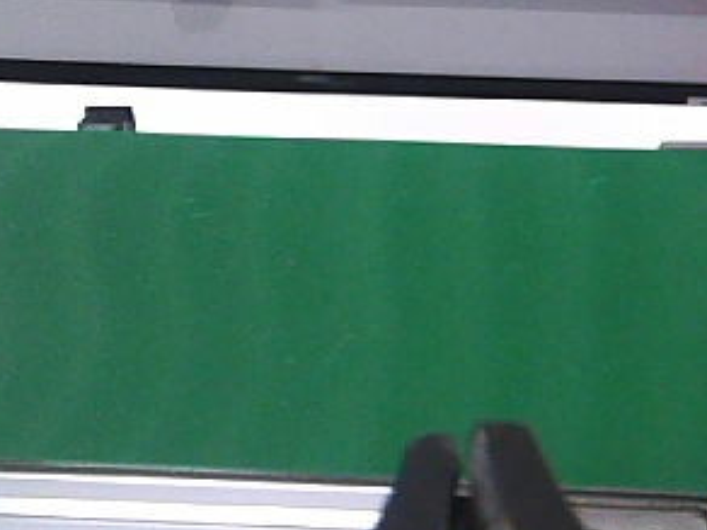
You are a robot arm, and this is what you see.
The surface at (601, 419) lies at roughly 0.264m from the camera.
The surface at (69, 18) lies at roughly 0.575m from the camera.
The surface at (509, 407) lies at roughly 0.270m from the camera.
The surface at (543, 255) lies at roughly 0.320m from the camera.
